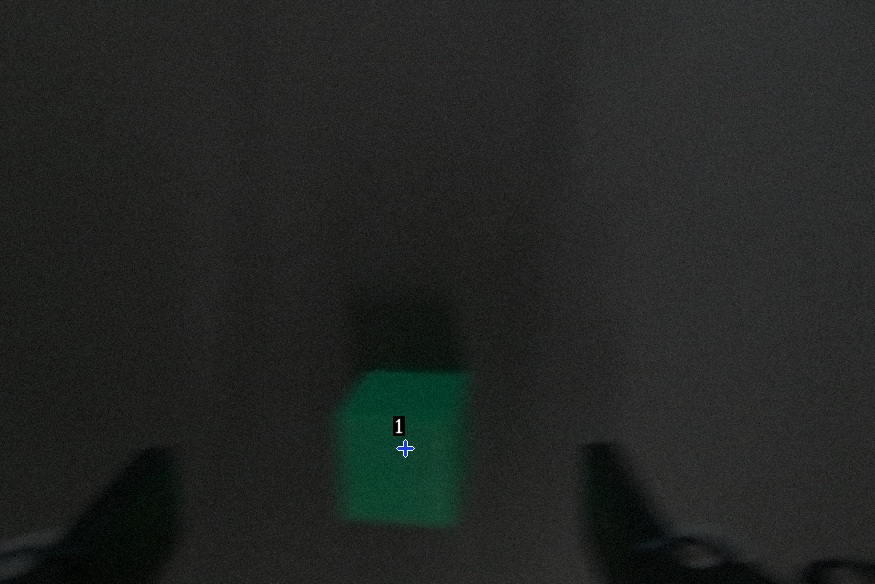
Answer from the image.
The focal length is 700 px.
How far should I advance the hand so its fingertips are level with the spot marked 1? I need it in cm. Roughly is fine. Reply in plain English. Roughly 3 centimeters.
